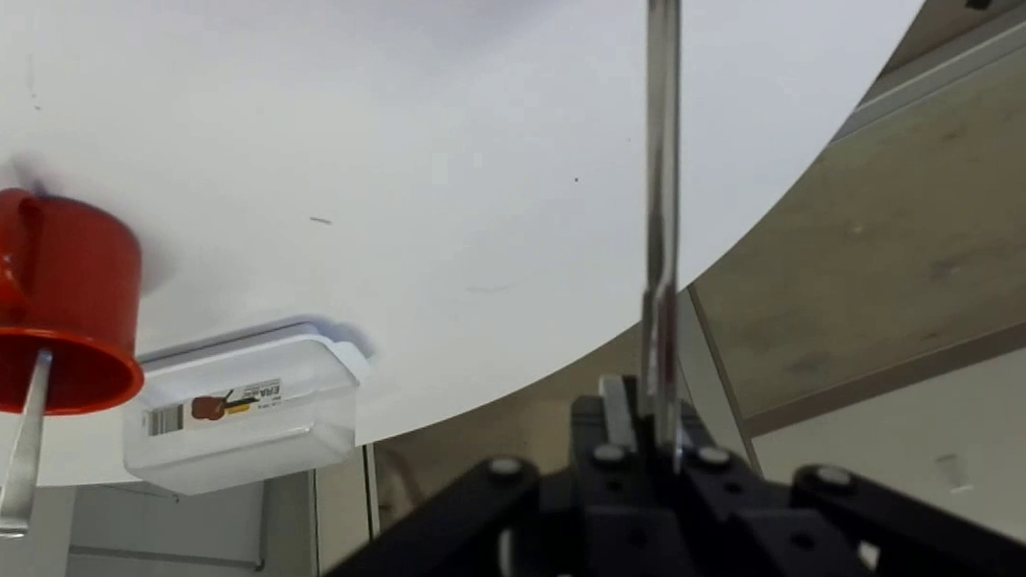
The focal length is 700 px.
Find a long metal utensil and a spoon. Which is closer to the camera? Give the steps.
Long metal utensil: at (662, 191), depth: about 14.1 cm
Spoon: at (24, 450), depth: about 35.9 cm
Depths: 14.1 < 35.9
Closer to the camera: long metal utensil
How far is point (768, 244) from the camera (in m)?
1.736
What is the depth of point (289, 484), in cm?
187.0
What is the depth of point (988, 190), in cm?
166.7
